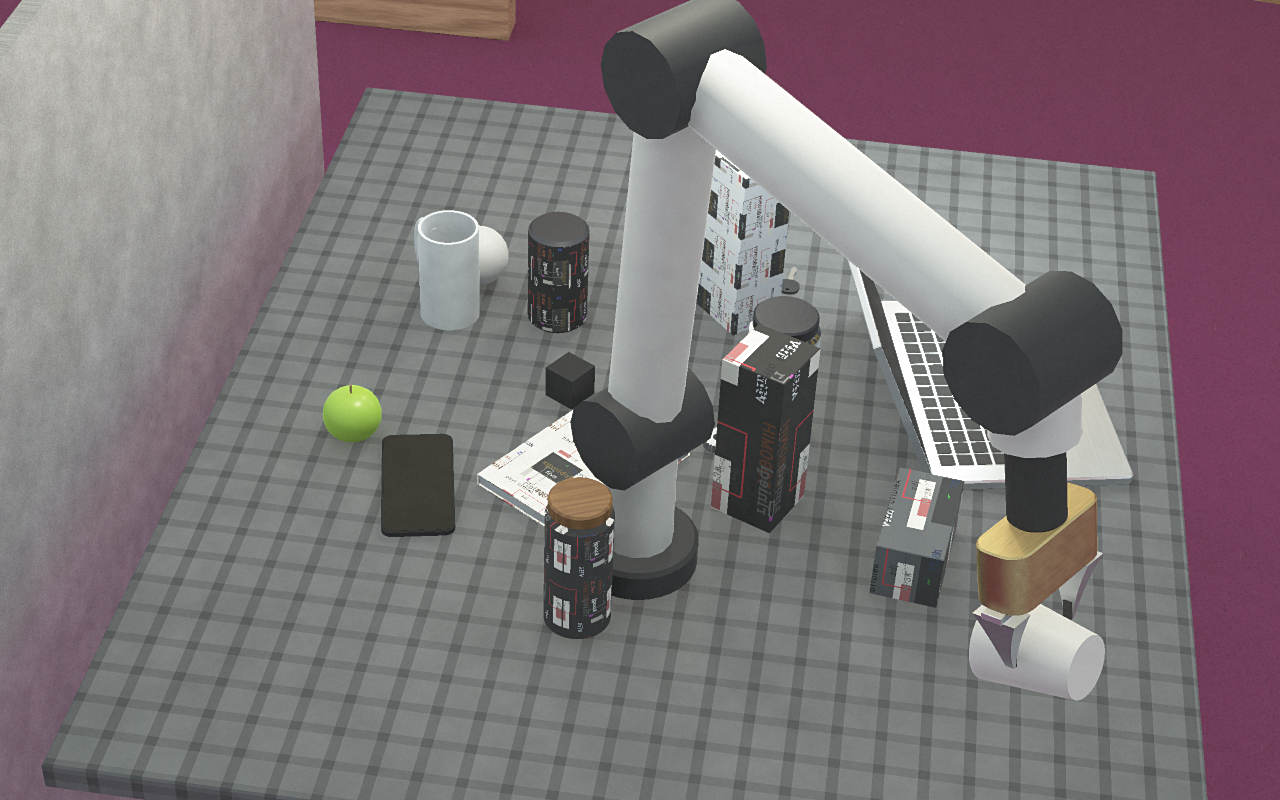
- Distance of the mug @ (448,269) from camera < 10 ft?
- yep
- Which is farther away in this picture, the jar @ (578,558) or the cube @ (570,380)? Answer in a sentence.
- For the jar @ (578,558) versus the cube @ (570,380), the deeper object is the cube.
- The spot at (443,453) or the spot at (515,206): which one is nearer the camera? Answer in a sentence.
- Between the spot at (443,453) and the spot at (515,206), the lens is nearest to the spot at (443,453).
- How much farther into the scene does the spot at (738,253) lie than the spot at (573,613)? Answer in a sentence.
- Taking the spot at (573,613) as the reference, the spot at (738,253) is farther away by 1.1 ft.
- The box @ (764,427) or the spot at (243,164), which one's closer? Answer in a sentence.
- Comparing the spot at (243,164) with the box @ (764,427), the nearer to the camera is the box @ (764,427).
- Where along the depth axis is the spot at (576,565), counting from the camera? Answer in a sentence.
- The distance from the camera to the spot at (576,565) comes out to 6.4 ft.
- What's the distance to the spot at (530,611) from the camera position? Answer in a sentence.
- The distance from the camera to the spot at (530,611) comes out to 6.7 ft.
